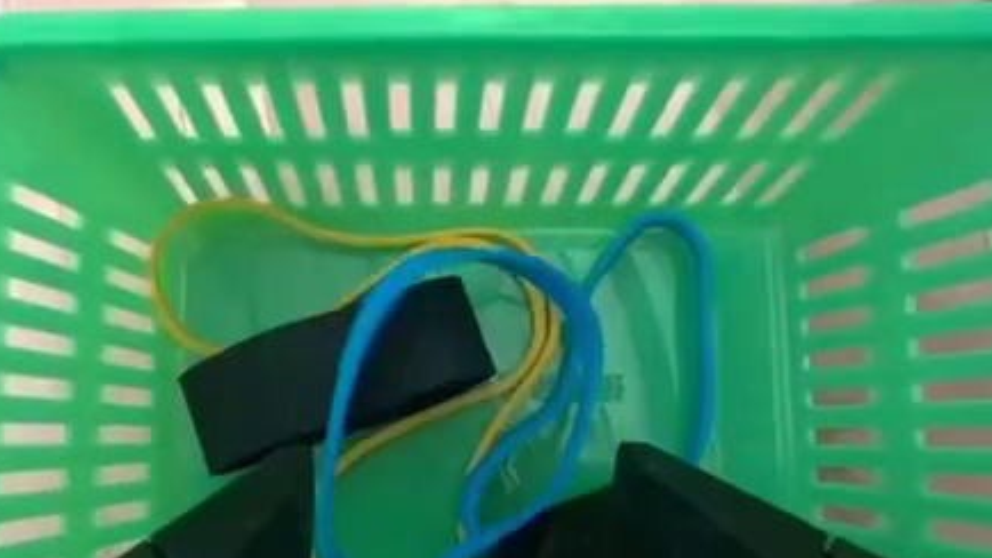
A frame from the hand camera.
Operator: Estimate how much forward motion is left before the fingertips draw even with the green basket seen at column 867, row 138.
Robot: roughly 2.8 cm
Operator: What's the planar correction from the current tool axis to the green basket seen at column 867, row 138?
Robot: 6.4 cm right, then 4.6 cm up
